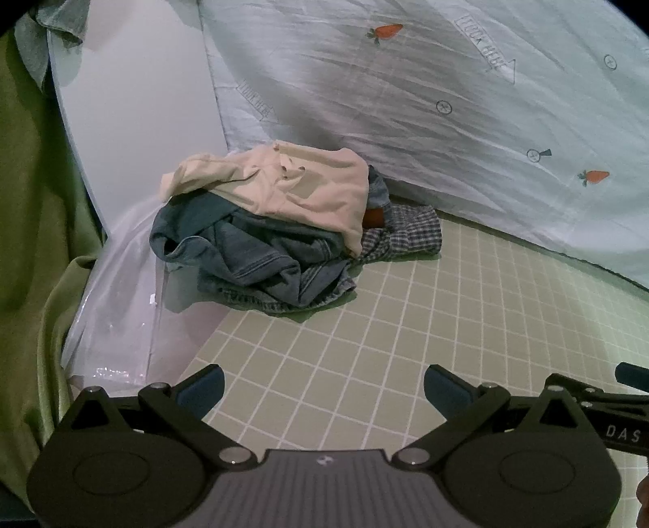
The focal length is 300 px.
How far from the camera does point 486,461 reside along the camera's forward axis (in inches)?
2.05

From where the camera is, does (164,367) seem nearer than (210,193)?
Yes

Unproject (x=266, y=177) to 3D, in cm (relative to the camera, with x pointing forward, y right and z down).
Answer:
(41.4, -8.4, -17.3)

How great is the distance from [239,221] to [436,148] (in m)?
0.398

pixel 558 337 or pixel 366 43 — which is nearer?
pixel 558 337

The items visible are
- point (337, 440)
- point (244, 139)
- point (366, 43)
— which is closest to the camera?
point (337, 440)

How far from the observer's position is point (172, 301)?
0.401 m

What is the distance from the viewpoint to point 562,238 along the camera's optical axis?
1.608 feet

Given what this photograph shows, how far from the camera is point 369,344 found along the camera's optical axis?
0.357 meters

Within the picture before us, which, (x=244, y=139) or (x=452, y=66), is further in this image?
(x=244, y=139)

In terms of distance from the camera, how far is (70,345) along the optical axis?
0.297 metres

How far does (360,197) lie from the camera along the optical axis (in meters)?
0.436

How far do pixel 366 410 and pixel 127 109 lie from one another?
0.634 m

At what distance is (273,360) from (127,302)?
0.836ft

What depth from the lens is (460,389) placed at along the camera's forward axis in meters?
0.100

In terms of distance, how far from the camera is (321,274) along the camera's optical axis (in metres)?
0.403

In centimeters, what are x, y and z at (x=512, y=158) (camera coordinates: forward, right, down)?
(45.3, 36.1, -26.3)

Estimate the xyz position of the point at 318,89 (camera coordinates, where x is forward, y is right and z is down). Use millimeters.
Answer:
(520, -12, -424)

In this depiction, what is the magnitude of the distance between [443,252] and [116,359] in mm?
532

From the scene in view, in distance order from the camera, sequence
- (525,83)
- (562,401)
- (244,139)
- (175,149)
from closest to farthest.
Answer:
(562,401), (525,83), (175,149), (244,139)

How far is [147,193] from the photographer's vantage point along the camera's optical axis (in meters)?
0.500

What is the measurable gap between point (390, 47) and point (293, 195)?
36.0cm

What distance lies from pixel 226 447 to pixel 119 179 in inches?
22.38
